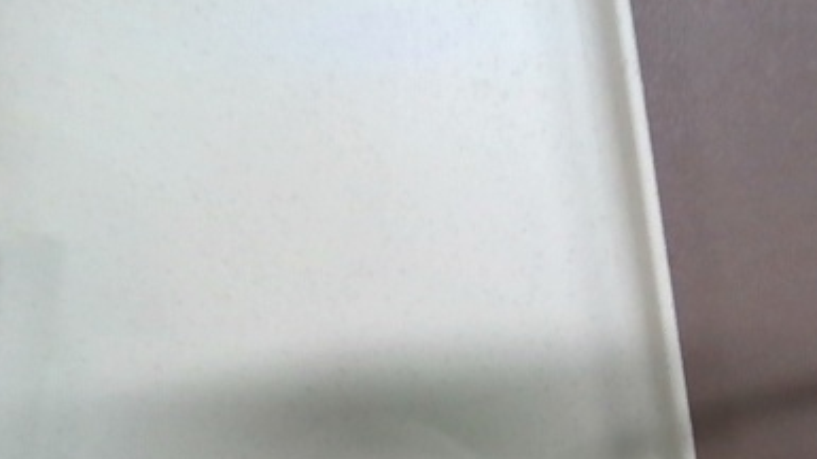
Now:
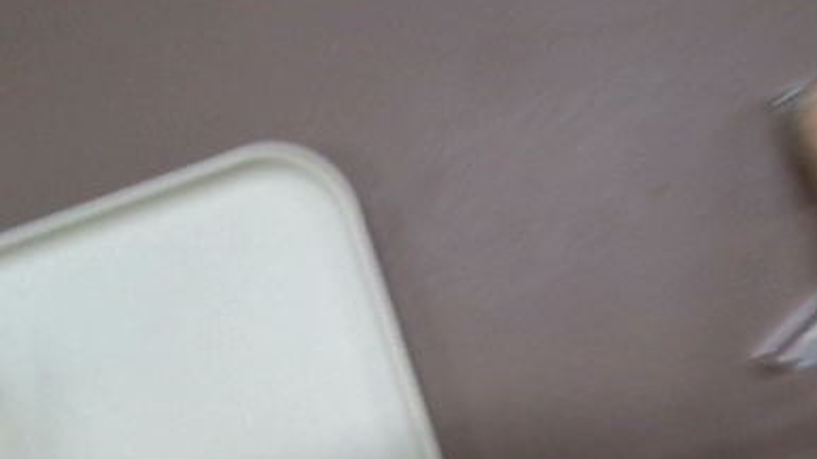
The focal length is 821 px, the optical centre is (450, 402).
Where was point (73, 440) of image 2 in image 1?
[30, 34]
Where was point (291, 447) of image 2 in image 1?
[394, 90]
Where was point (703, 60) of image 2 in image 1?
out of view
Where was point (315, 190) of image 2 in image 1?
out of view
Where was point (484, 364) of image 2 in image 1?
out of view
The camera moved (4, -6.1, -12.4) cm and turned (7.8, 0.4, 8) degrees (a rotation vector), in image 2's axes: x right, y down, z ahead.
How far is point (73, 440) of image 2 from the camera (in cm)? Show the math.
Match in image 1: (30, 34)
Lens distortion: small
With the camera's turn undone = (30, 34) rotated by (-7.8, -0.4, -8) degrees = (4, 218)
Shift in y = 218 − 440 = -222 px
Pixels from centre = 218 − 402 = -184 px
Depth = (focal length × move down − pixels from centre × move ahead) / shift = (821 × (-6.1) − (-184) × (-12.4)) / (-222) = (-5008.1 − 2281.6) / (-222) = -7289.7 / (-222) = 32.8 cm
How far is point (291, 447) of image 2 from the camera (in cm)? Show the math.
Match in image 1: (394, 90)
Lens distortion: small
With the camera's turn undone = (394, 90) rotated by (-7.8, -0.4, -8) degrees = (357, 222)
Shift in y = 222 − 447 = -225 px
Pixels from centre = 222 − 402 = -180 px
Depth = (focal length × move down − pixels from centre × move ahead) / shift = (821 × (-6.1) − (-180) × (-12.4)) / (-225) = (-5008.1 − 2232) / (-225) = -7240.1 / (-225) = 32.2 cm
